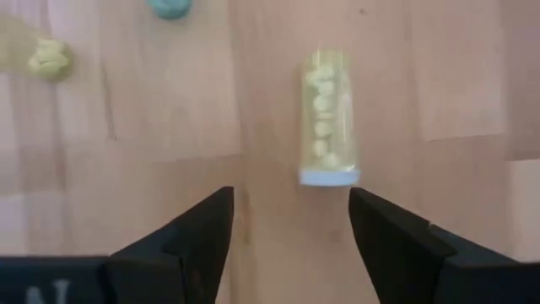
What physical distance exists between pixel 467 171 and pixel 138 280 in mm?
162

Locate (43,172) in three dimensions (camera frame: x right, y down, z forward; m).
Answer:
(-0.120, 0.010, 0.142)

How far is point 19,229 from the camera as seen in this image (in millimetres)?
143

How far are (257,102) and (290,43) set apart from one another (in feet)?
0.116

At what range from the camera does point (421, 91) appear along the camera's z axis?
0.144 metres

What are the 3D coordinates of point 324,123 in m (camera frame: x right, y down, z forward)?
(0.028, -0.015, 0.143)

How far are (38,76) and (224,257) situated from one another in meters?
0.131

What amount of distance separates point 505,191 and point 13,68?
0.882ft

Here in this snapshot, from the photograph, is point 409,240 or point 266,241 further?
point 266,241

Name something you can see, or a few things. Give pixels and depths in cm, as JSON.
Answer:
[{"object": "pale yellow bottle", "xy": [327, 118], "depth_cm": 14.3}]

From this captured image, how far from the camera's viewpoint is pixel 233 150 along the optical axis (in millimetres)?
143

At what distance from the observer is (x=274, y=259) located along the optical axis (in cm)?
14.4

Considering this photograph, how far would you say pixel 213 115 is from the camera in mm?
143

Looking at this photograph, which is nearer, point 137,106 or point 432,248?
point 432,248

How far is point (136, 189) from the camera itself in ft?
0.468

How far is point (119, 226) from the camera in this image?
0.468 feet

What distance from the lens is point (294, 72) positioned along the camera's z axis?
143mm
